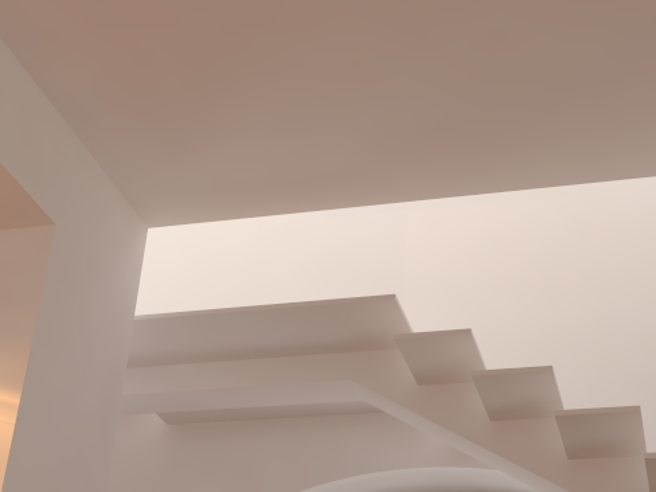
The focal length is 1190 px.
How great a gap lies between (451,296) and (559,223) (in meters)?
0.66

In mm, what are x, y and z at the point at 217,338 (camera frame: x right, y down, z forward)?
(-469, 389, 5069)

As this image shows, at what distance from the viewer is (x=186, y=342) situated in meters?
5.12

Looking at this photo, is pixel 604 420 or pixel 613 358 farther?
pixel 613 358

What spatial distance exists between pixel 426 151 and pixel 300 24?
2.71 ft

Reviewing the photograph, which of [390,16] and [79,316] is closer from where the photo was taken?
[390,16]

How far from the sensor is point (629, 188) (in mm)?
5918

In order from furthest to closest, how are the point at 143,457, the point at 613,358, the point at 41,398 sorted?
the point at 143,457, the point at 613,358, the point at 41,398

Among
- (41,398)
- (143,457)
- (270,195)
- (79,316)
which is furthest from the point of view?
(143,457)

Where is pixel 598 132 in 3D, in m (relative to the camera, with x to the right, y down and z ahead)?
(0.98, -0.41, 4.29)

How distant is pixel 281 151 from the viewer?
4.51 m

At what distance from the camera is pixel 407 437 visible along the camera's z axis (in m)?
5.58

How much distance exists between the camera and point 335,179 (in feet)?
15.3

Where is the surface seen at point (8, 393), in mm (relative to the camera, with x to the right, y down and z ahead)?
(-1053, 485, 3967)

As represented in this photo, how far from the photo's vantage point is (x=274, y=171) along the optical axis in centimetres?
463

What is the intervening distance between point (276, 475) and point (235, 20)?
8.38 feet

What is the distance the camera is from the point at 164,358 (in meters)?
5.28

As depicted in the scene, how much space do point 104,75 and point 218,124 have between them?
0.46 meters

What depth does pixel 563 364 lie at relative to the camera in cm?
555

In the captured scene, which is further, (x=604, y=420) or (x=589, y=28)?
(x=604, y=420)

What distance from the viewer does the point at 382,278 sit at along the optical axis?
605 centimetres

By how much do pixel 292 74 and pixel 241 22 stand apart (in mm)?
306

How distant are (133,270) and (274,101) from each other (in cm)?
107
